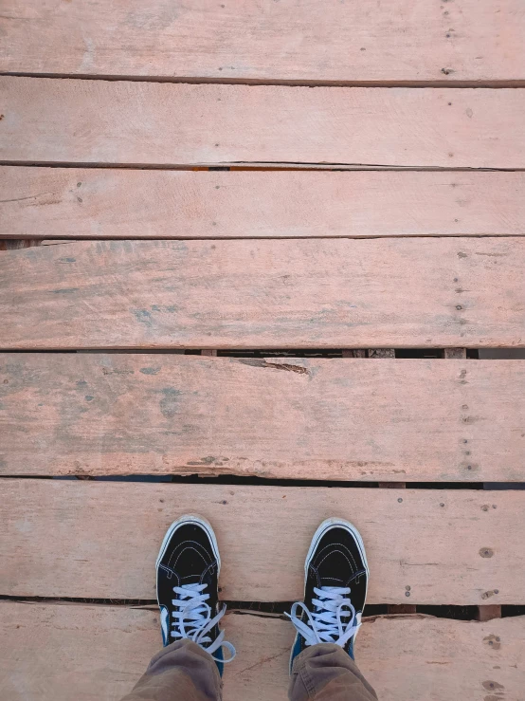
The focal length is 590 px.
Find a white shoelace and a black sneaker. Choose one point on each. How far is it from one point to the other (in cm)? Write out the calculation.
White shoelace: at (198, 619), depth ≈ 93.5 cm
Black sneaker: at (190, 586), depth ≈ 94.2 cm
Difference in the image plane ≈ 5.1 cm
Depth difference = 94.2 − 93.5 = 0.7 cm
Distance = √(difference in the image plane² + depth difference²) = √(5.1² + 0.7²) = 5.1 cm
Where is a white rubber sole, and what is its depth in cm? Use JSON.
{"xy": [185, 523], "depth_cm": 93.5}
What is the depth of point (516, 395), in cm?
95.3
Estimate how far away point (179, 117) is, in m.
0.98
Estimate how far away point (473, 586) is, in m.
0.94
